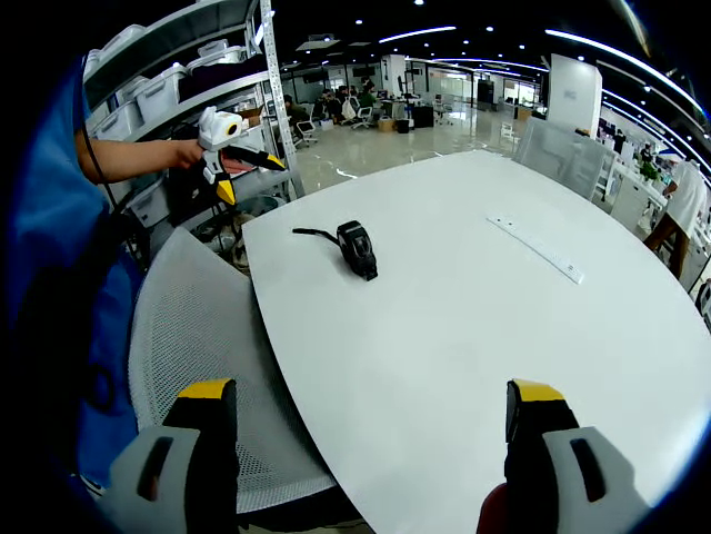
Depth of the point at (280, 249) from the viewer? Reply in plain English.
About 21.3 in from the camera.
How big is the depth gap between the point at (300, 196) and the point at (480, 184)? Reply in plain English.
The point at (300, 196) sits 19.5 in further back.
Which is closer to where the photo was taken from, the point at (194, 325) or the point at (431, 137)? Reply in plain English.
The point at (194, 325) is closer to the camera.
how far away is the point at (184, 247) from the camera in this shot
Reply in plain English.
Depth: 12.8 in.
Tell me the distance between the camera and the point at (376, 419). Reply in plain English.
Depth: 10.4 in.
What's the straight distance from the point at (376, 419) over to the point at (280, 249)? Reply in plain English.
Looks like 16.9 in.
